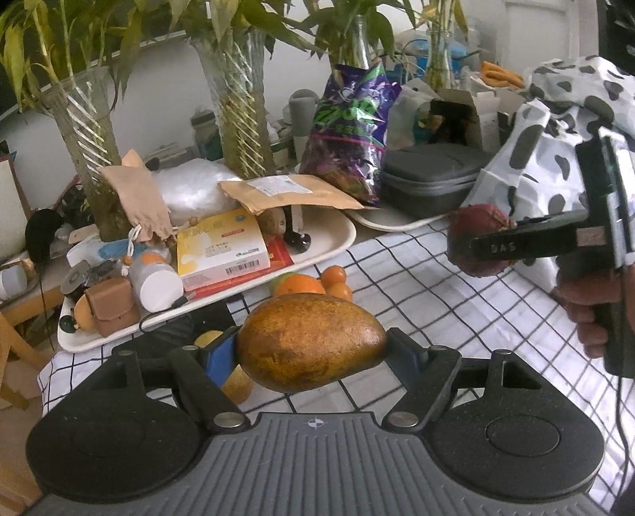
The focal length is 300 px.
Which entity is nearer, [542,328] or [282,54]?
[542,328]

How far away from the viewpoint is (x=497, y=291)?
0.981 ft

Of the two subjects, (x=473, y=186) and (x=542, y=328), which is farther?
(x=473, y=186)

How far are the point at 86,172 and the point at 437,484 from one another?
480mm

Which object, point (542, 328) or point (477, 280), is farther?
point (477, 280)

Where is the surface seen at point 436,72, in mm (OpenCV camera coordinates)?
(269, -426, 513)

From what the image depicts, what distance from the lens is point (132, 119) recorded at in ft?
2.259

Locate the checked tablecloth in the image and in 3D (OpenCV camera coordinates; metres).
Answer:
(456, 317), at (0.147, 0.056, 0.280)

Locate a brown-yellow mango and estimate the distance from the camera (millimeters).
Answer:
[312,341], 121 millimeters

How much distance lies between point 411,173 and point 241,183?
0.761ft

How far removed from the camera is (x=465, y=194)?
37.7cm

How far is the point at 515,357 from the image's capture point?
8.0 cm

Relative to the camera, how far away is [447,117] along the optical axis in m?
0.486

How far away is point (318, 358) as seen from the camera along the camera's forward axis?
0.392 feet

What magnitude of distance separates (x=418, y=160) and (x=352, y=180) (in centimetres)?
10.9

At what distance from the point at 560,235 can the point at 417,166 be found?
0.275m

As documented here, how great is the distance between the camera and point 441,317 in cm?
28.1

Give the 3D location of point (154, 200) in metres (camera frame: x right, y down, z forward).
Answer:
(-0.208, -0.082, 0.336)

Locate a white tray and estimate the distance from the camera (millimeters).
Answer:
(341, 238), 383 millimeters

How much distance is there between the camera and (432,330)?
27.2cm
